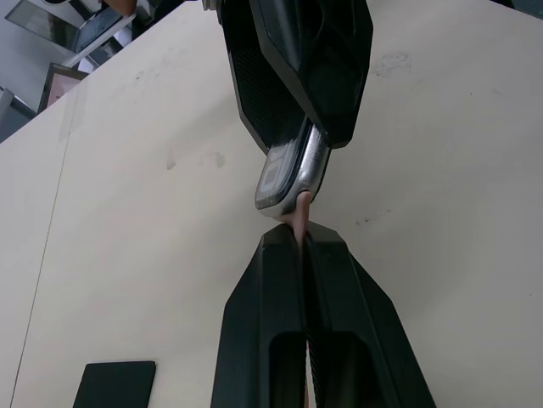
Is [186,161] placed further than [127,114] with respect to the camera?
No

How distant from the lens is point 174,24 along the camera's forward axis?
0.506 metres

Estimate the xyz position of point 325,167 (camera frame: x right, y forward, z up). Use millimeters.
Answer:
(14, 87, 10)

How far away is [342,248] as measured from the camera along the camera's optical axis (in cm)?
7.6

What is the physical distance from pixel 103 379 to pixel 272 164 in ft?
0.587

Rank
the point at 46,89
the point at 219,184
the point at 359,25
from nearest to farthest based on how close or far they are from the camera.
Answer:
the point at 359,25
the point at 219,184
the point at 46,89

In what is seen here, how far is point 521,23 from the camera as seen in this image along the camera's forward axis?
18.9 cm

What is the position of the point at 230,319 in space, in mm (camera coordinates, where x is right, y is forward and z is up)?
(-8, 66, -22)

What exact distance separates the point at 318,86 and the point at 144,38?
565 millimetres

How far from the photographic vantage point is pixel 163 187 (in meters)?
0.276

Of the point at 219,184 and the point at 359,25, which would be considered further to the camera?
the point at 219,184

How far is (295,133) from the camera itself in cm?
9.1

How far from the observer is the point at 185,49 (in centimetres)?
42.4

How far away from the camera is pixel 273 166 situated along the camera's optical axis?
9.9 centimetres

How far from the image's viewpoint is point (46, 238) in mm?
330

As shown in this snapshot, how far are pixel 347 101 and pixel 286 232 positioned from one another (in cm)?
3.5

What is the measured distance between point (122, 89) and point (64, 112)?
5.85 inches

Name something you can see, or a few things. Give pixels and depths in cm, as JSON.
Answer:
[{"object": "pink strap", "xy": [302, 211], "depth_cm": 8.5}]
